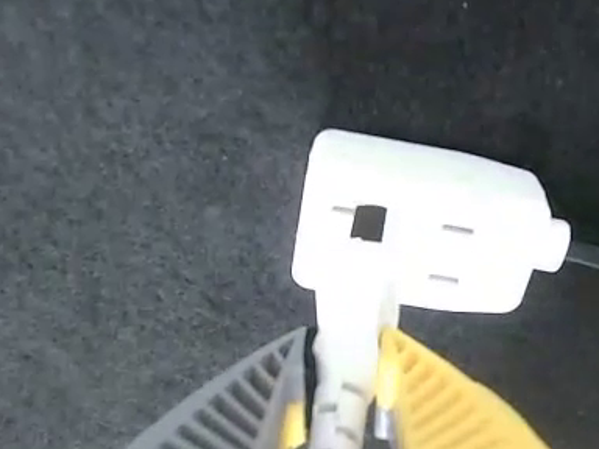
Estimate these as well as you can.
[request] distance from camera to the spot at pixel [549, 276]? Don't use digits.
[reply] six inches
[request] Can you tell how far the spot at pixel [570, 94] is from the camera? Don't use digits.
[reply] five inches
[request] is the spot at pixel [36, 395] more distant from the lens than the spot at pixel [460, 167]
(Y/N)
[reply] Y
[request] What is the direct line distance between the spot at pixel [549, 276] and the spot at pixel [570, 94]? Don't use digits.
[reply] two inches
[request] The spot at pixel [542, 69] — depth? Don't use digits.
[reply] five inches
[request] How far back from the lens is the spot at pixel [35, 133]? Don't use digits.
[reply] six inches
[request] Please estimate how far the spot at pixel [36, 395] lies from the spot at pixel [542, 69]. Don't use digits.
[reply] six inches
[request] Tell me the distance from the camera to the spot at pixel [36, 11]. Don't use digits.
[reply] five inches
